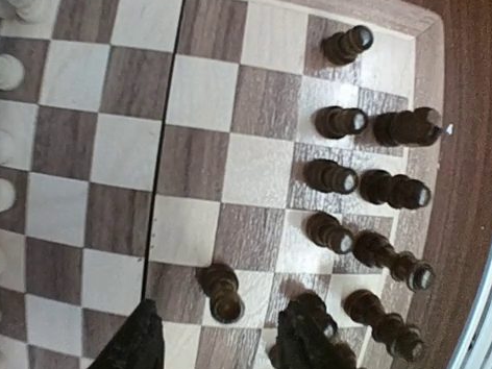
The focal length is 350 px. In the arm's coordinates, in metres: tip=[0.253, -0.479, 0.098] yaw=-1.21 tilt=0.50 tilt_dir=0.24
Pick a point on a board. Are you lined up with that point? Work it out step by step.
Board: pixel (178, 78)
Where the gripper would land: (212, 267)
Offset right in the image ~ -0.016 m
Offset up in the image ~ 0.081 m
Image right, in the arm's axes = (cos(yaw), sin(yaw)) = (cos(-1.21), sin(-1.21)) = (0.353, -0.936)
Image up, in the arm's axes = (-sin(yaw), cos(yaw)) = (0.936, 0.353)
Move = offset right * image right + offset up * image up = -0.016 * (0.353, -0.936) + 0.081 * (0.936, 0.353) = (0.070, 0.044) m
Goal = tip + move = (0.253, -0.479) + (0.070, 0.044) = (0.323, -0.435) m
Distance to move = sqrt(0.070**2 + 0.044**2) = 0.083 m
Lined up (within 0.02 m)? 0.083 >= 0.02, so no
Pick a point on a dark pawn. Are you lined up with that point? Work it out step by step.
Dark pawn: pixel (343, 47)
Where the gripper would land: (212, 267)
Offset right in the image ~ 0.055 m
Offset up in the image ~ 0.095 m
Image right, in the arm's axes = (cos(yaw), sin(yaw)) = (cos(-1.21), sin(-1.21)) = (0.353, -0.936)
Image up, in the arm's axes = (-sin(yaw), cos(yaw)) = (0.936, 0.353)
Move = offset right * image right + offset up * image up = 0.055 * (0.353, -0.936) + 0.095 * (0.936, 0.353) = (0.108, -0.018) m
Goal = tip + move = (0.253, -0.479) + (0.108, -0.018) = (0.361, -0.497) m
Distance to move = sqrt(0.108**2 + (-0.018)**2) = 0.109 m
Lined up (within 0.02 m)? 0.109 >= 0.02, so no
